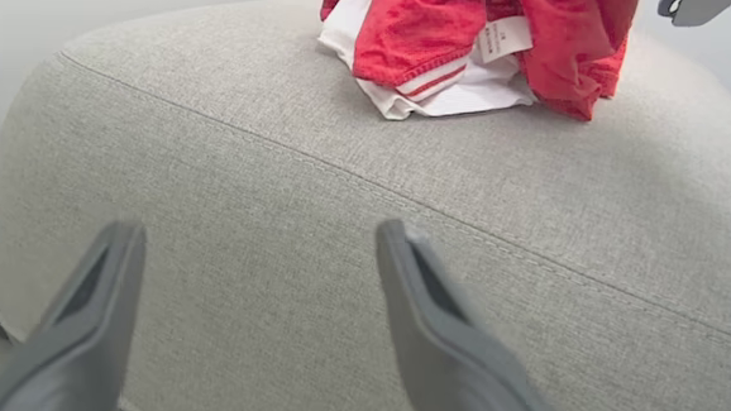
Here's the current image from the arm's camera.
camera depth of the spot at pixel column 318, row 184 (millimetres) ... 328
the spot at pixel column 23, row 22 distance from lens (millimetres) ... 662
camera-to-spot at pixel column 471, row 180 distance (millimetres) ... 331
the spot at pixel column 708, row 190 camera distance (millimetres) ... 374
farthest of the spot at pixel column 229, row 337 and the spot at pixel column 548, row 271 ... spot at pixel column 229, row 337
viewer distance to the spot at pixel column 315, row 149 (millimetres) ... 337
